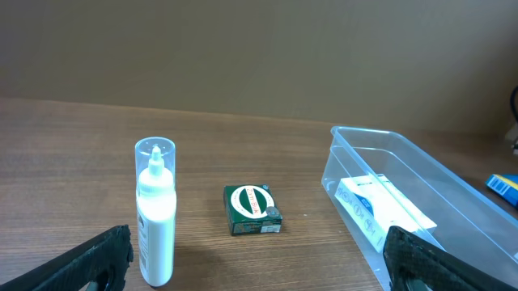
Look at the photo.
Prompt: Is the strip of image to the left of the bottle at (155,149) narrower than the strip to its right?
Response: yes

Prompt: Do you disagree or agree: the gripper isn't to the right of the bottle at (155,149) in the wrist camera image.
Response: disagree

